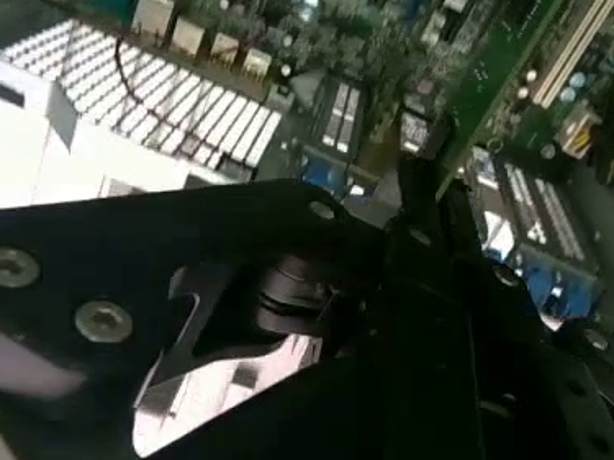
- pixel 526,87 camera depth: 340 millimeters
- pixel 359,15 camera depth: 342 millimeters
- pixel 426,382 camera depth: 79 millimeters
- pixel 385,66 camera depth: 353 millimeters
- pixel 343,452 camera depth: 72 millimeters
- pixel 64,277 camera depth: 77 millimeters
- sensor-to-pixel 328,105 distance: 314 millimeters
